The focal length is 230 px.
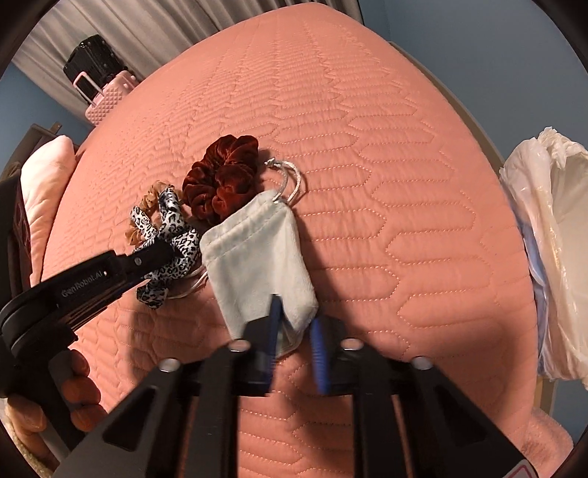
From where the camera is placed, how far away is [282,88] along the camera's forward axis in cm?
20.1

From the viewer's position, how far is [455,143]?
0.121 m

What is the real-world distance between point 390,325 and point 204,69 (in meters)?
0.517

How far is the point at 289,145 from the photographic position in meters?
0.160

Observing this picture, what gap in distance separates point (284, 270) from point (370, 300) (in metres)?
0.046

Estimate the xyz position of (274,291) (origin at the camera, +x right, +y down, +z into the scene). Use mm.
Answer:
(-10, 28, 120)

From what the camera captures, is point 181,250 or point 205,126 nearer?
point 181,250

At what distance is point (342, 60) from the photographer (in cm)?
20.0

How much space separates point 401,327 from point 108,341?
25.5cm

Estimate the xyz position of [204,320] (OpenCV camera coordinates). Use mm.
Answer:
(-59, 54, 136)

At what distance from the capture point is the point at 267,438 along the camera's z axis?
8.8 cm

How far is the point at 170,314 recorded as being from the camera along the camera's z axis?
14.6cm

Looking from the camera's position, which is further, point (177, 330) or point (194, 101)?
point (194, 101)

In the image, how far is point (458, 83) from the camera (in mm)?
572

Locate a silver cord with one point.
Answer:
[289, 179]

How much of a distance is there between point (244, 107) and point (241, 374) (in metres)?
0.233

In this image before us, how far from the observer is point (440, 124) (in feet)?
0.428
